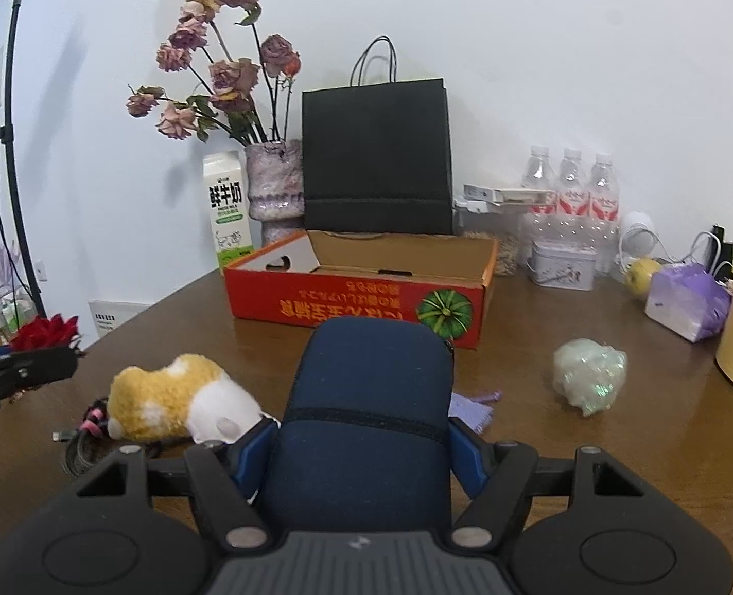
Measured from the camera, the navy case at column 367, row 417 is 122mm away.
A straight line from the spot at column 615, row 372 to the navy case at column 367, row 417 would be 230mm long.
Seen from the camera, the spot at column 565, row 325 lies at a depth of 430mm.
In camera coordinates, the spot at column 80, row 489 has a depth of 56mm.
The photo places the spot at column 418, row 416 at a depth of 125mm.
